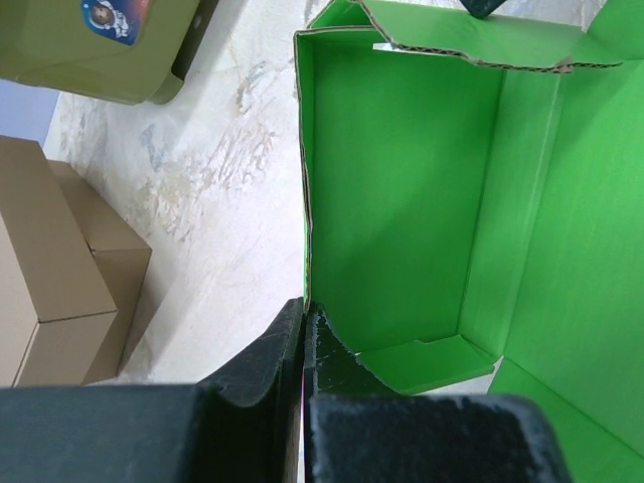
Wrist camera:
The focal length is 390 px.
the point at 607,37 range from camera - 4.4 in.
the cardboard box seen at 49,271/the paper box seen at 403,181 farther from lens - The cardboard box.
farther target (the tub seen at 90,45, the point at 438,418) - The tub seen at 90,45.
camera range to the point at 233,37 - 13.7 in.
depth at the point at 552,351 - 5.1 in.
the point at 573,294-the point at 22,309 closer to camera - The point at 573,294.
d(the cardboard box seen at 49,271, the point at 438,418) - 15.5 in.
